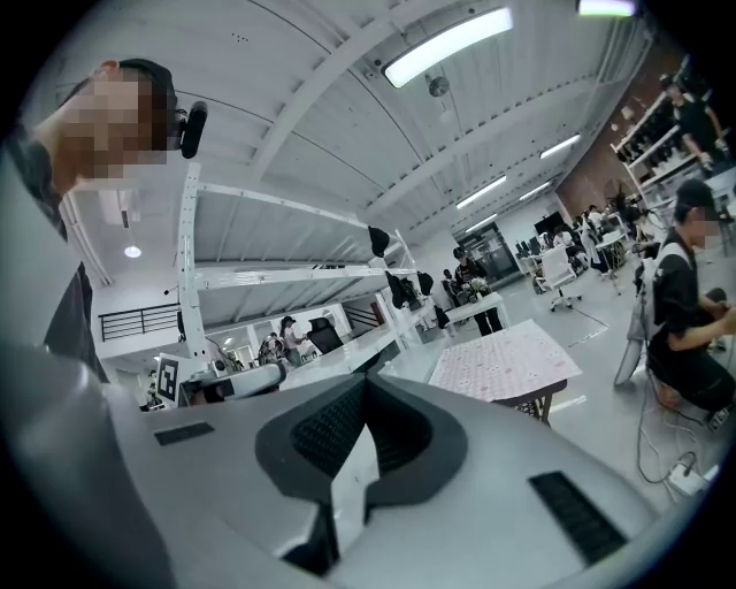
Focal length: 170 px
| sensor-to-surface at [491, 397] distance | 0.55 m |
| distance camera to the surface at [415, 162] | 2.16 m |
| Euclidean the surface at [415, 162]–the surface at [352, 139] | 1.11 m |
| the surface at [352, 139] distance from lens | 1.51 m |
| more distant of the surface at [482, 150] / the surface at [274, 366] | the surface at [482, 150] |
| farther from lens, the surface at [398, 137] or the surface at [482, 369] | the surface at [398, 137] |
